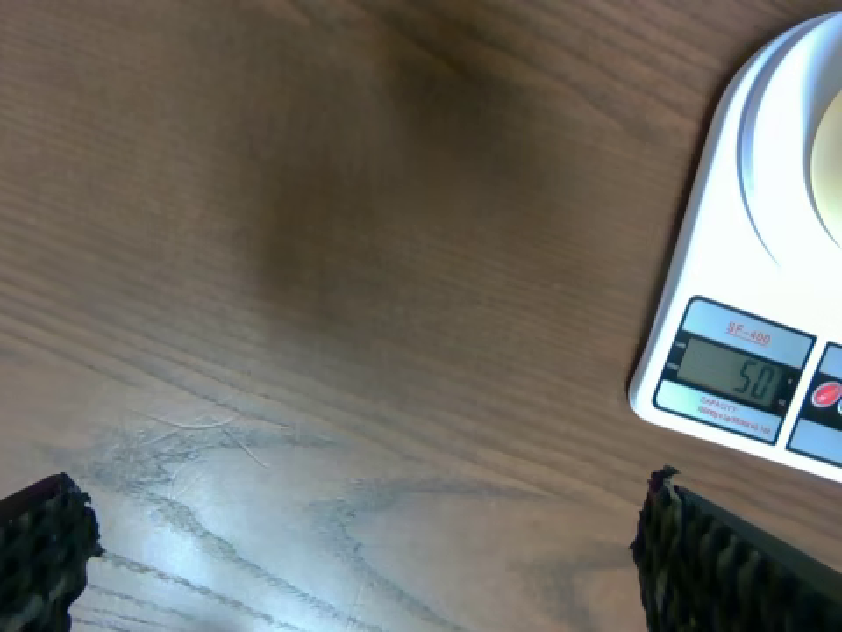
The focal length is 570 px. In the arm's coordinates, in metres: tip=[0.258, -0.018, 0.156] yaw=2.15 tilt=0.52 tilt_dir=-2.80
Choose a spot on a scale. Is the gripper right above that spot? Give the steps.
Scale: at (779, 371)
Where the gripper would land: (318, 407)
Offset right in the picture ≈ 0.215 m
Offset up in the picture ≈ 0.017 m
Picture right, in the arm's axes = (cos(yaw), sin(yaw)) = (cos(2.15), sin(2.15)) = (-0.547, 0.837)
Picture up, in the arm's axes = (-sin(yaw), cos(yaw)) = (-0.837, -0.547)
Move = offset right * picture right + offset up * picture up = 0.215 * (-0.547, 0.837) + 0.017 * (-0.837, -0.547) = (-0.132, 0.171) m
Goal = tip + move = (0.258, -0.018) + (-0.132, 0.171) = (0.126, 0.153) m
Distance to move = sqrt((-0.132)^2 + 0.171^2) = 0.216 m
Lined up (within 0.02 m)? 0.216 >= 0.02, so no
